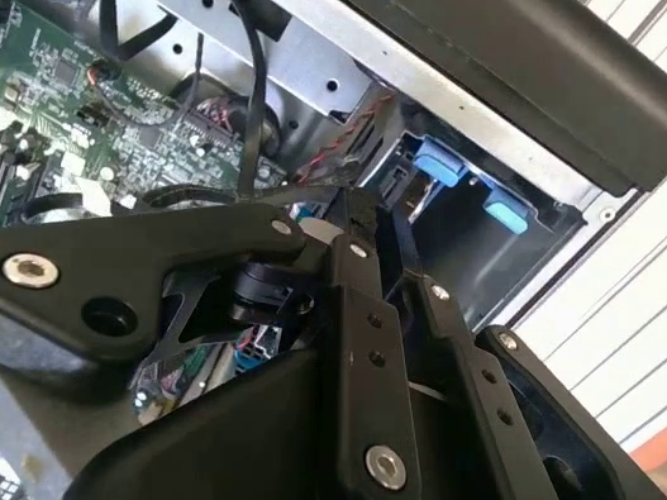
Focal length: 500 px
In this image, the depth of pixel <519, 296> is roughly 18.1cm.
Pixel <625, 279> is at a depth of 36.0cm.
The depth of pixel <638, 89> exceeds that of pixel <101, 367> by 7.8cm.
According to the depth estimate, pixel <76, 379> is 6.5cm from the camera.
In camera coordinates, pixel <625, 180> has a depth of 15.3cm.
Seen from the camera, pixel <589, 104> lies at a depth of 14.4cm.
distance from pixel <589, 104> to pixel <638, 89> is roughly 1.5cm
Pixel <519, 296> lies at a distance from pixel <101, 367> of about 15.2cm.
